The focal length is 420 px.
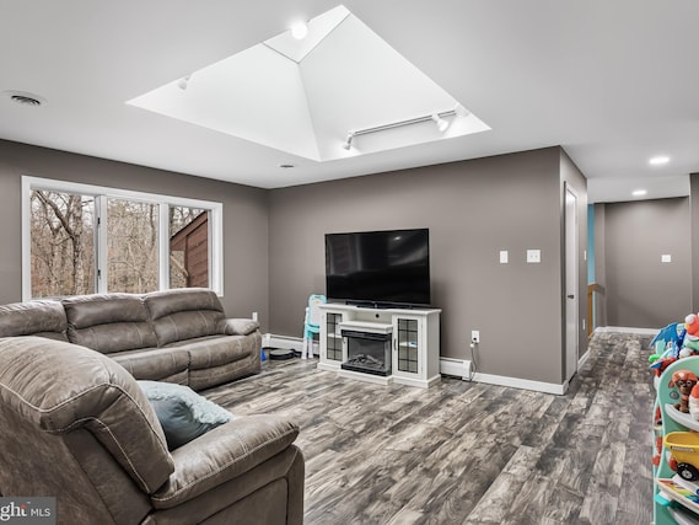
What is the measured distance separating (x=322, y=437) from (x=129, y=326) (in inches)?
94.1

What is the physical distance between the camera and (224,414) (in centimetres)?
170

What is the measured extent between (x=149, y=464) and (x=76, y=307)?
340 centimetres

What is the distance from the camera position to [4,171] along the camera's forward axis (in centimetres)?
384

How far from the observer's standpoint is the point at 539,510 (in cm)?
211

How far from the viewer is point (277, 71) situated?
3845 mm

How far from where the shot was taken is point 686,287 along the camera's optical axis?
272 inches

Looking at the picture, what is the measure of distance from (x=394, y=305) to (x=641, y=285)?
5.28m

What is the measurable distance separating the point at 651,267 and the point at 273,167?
664 centimetres

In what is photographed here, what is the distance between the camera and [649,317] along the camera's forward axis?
285 inches

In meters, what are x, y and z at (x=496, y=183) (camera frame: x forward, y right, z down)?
(4.36, 1.54, -0.82)

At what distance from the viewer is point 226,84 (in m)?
3.54

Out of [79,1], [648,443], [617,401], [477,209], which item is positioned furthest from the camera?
[477,209]

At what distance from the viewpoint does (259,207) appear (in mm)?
6275

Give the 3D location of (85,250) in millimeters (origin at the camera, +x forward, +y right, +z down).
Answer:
(4515, -2752, -129)

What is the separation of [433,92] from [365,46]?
693 millimetres

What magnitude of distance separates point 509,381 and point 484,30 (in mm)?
3343

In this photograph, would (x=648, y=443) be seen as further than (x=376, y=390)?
No

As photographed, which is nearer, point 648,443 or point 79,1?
point 79,1

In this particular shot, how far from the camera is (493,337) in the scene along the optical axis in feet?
14.2

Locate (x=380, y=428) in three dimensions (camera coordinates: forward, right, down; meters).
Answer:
(3.21, 0.24, 1.26)

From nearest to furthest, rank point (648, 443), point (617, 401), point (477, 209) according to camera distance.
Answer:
point (648, 443) < point (617, 401) < point (477, 209)

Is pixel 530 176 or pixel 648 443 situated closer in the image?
pixel 648 443
